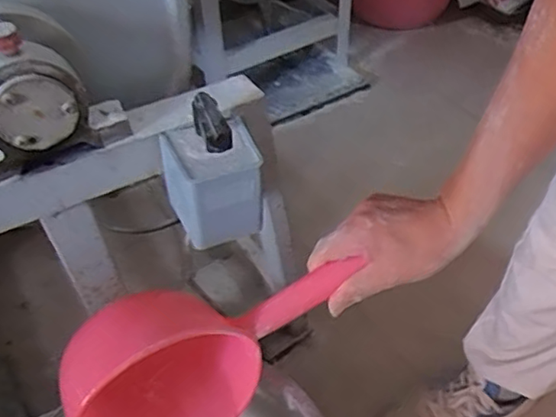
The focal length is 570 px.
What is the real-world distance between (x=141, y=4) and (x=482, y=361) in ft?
2.064

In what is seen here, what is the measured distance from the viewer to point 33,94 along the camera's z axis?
51.2cm

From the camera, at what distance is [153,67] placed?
0.639m

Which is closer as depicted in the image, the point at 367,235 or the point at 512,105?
the point at 512,105

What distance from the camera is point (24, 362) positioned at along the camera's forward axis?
1018 millimetres

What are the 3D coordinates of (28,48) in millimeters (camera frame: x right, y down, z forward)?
(-202, -129, 503)

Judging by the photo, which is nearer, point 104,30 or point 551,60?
point 551,60

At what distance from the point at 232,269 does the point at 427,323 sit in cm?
39.7

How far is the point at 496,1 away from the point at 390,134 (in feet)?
1.888

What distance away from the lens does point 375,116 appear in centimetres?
179.6

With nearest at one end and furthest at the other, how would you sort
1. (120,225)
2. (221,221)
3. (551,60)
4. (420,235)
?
(551,60)
(420,235)
(221,221)
(120,225)

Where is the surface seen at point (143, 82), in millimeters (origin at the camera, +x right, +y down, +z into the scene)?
(-140, -132, 636)

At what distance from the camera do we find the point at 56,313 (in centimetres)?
121.7

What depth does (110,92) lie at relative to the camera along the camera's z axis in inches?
23.86

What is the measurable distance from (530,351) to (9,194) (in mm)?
652

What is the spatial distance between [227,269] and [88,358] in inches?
25.76

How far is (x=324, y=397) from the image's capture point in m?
0.973

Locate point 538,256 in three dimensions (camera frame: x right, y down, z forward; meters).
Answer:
(0.299, 0.055, 0.626)

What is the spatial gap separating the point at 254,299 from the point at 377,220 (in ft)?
2.246

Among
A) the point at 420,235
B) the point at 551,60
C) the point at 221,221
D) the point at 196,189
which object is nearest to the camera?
the point at 551,60

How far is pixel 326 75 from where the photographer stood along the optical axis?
168.0 centimetres

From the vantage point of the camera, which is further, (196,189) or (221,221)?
(221,221)

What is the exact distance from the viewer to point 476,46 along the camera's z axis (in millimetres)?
1959
